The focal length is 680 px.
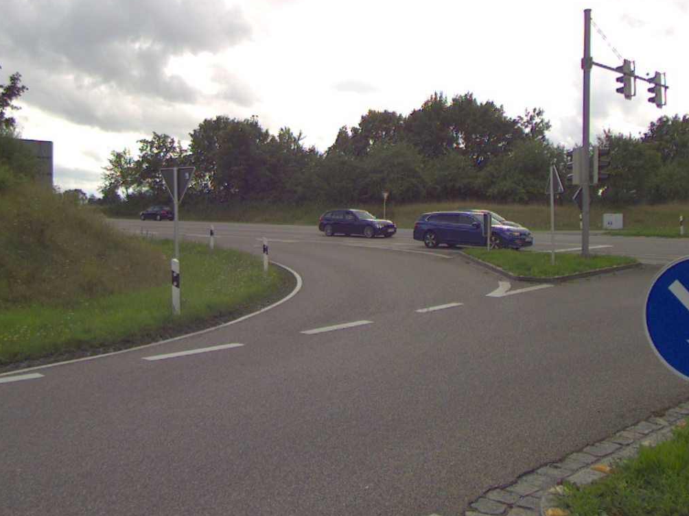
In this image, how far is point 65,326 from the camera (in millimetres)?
9442

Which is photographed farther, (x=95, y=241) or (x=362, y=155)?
(x=362, y=155)

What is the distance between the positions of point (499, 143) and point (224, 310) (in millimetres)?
67873

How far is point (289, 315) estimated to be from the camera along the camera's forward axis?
38.1 feet

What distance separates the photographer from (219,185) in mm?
74559

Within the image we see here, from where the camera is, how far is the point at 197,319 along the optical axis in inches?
441

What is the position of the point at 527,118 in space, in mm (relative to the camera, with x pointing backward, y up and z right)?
(-77963, 15093, 20248)

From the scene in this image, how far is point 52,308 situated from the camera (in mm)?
11117

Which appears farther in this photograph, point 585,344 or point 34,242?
point 34,242

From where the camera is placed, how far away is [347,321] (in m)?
10.9

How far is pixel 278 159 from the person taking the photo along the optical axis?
7149 centimetres

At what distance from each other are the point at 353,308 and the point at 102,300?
548cm

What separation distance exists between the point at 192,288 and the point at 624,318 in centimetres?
1228

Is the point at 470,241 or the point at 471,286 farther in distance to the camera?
the point at 470,241

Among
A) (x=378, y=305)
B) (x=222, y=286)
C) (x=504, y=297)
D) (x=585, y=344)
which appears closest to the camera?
(x=585, y=344)

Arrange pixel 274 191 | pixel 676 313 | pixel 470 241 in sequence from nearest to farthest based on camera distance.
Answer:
pixel 676 313, pixel 470 241, pixel 274 191

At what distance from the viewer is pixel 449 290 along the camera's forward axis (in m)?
14.8

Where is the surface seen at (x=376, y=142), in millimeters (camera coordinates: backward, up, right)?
(-63949, 10499, 2924)

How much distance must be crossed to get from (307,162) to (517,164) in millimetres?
20137

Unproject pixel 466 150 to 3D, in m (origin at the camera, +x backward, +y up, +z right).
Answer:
(-80.61, 12.14, 14.08)

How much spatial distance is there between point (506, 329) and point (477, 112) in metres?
68.2

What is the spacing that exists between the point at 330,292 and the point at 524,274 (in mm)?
5620

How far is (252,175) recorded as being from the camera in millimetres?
72571
